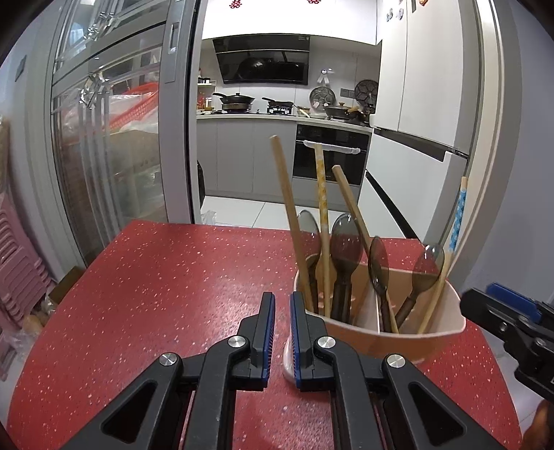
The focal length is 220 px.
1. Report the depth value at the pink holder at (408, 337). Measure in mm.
Approximately 125mm
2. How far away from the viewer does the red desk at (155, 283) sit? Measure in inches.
Approximately 12.8in
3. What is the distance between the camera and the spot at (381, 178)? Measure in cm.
Approximately 98.0cm
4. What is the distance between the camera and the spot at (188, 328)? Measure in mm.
Approximately 259mm
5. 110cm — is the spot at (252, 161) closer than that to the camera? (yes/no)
No
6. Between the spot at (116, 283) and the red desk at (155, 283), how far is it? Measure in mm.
Approximately 82mm
